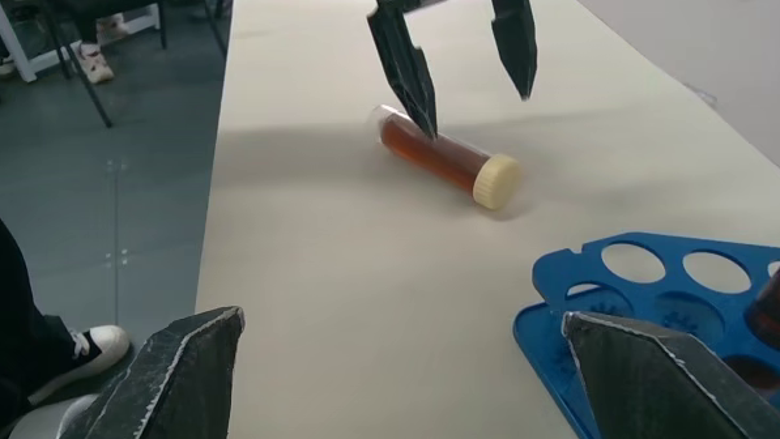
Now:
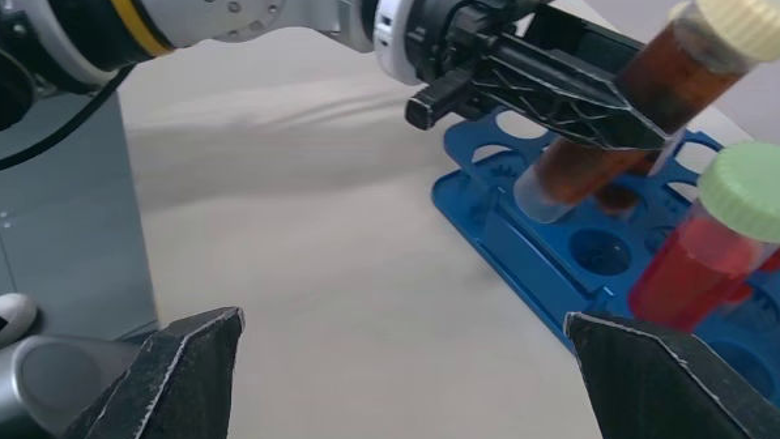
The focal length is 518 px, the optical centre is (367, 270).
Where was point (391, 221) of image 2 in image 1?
[460, 350]
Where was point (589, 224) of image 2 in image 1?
hidden
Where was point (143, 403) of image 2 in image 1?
on the gripper
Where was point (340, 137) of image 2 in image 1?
[422, 244]
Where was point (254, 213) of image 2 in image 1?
[311, 314]
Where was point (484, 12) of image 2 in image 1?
moved
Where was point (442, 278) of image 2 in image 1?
[508, 434]
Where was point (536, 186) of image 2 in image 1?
hidden
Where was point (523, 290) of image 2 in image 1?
out of view
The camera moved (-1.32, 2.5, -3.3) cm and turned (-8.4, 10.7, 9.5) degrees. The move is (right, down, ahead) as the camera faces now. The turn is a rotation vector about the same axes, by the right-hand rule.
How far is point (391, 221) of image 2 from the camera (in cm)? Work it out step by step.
Match in image 1: (460, 350)
Lens distortion: small
Without the rotation = (460, 350) rotated by (8.4, -10.7, -9.5) degrees = (367, 265)
Parallax in y = 265 - 221 = 44 px
Pixels from centre = 265 - 270 = -5 px
Depth = (focal length * move down - pixels from centre * move ahead) / parallax = (518 * 2.5 - (-5) * (-3.3)) / 44 = (1295 - 16.5) / 44 = 1278.5 / 44 = 29.1 cm
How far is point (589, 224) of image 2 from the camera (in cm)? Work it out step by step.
Match in image 1: hidden, so can't triangulate
Depth ≈ 24.1 cm
